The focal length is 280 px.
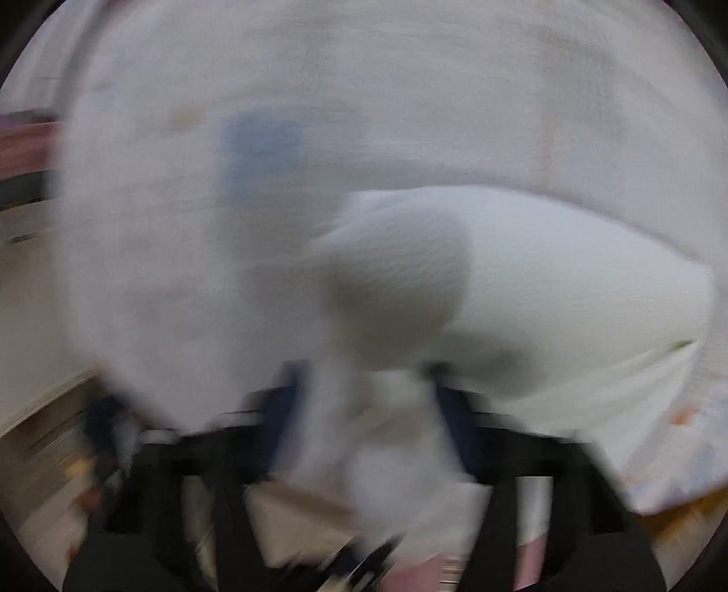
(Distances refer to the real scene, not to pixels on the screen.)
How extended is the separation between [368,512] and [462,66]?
378 mm

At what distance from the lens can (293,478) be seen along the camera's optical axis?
24.9 centimetres

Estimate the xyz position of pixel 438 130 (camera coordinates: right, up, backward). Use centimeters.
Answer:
(4.0, 9.1, -13.0)

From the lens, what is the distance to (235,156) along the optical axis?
169 millimetres

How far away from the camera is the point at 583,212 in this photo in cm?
12.3

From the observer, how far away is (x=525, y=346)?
15.1cm

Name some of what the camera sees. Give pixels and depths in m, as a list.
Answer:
- white garment (523, 283): 0.140 m

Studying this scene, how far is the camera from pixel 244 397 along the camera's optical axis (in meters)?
0.24

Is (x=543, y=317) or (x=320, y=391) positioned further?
(x=320, y=391)

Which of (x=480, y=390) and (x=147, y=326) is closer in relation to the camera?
(x=480, y=390)

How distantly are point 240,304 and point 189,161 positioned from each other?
131mm

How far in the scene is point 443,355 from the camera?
0.538 feet

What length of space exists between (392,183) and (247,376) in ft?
0.65

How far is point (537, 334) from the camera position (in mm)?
147

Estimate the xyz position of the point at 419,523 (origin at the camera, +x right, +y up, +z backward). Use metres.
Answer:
(0.056, -0.237, -0.219)

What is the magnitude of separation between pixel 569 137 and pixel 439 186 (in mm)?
93

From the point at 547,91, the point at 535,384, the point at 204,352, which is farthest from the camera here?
the point at 204,352

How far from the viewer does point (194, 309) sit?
221mm
